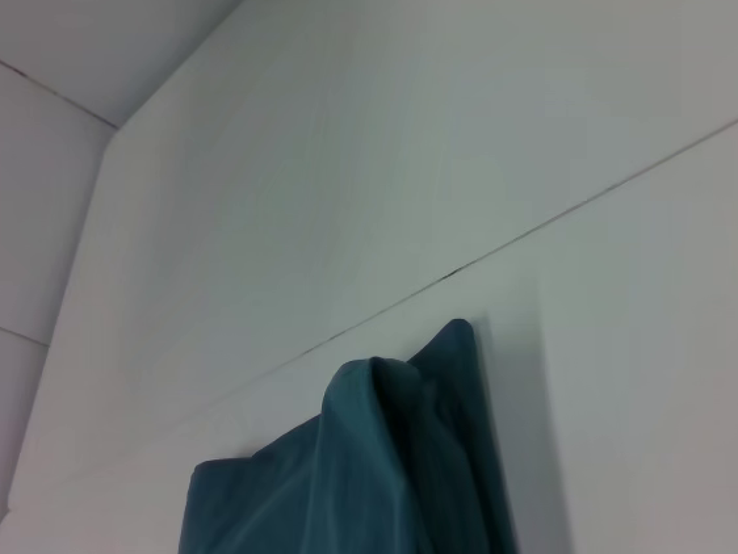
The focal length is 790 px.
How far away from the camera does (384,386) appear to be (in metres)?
0.412

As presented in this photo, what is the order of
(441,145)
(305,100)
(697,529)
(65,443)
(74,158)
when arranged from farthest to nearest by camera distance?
(74,158) > (65,443) > (305,100) > (441,145) > (697,529)

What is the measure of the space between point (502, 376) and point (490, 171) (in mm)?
147

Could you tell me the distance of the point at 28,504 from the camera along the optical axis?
0.893 metres

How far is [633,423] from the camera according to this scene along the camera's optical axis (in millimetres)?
355

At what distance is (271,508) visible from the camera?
0.497 metres

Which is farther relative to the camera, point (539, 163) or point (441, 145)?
point (441, 145)

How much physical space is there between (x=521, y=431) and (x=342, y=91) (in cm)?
42.0

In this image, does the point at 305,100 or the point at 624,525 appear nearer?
the point at 624,525

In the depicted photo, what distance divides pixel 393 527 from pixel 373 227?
26.3 cm

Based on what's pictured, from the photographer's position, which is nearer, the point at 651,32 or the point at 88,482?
the point at 651,32

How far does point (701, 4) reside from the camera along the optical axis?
42.9 cm

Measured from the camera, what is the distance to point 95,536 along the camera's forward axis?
728mm

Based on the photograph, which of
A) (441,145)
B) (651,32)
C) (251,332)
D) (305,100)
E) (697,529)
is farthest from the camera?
(305,100)

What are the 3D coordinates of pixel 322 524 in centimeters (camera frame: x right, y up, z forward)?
(-2.4, -12.7, 41.2)

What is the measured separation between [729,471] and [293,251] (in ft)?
1.374

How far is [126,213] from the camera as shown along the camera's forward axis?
106.1 centimetres

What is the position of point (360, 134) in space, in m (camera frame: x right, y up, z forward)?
(-0.007, 0.119, 0.663)

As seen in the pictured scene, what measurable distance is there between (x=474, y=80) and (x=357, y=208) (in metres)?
0.131

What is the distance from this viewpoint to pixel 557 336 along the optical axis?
16.10 inches

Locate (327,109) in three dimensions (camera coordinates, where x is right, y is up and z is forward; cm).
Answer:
(-3.8, 15.4, 72.9)

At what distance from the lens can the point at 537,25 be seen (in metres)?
0.535

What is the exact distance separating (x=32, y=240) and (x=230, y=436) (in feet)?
2.128
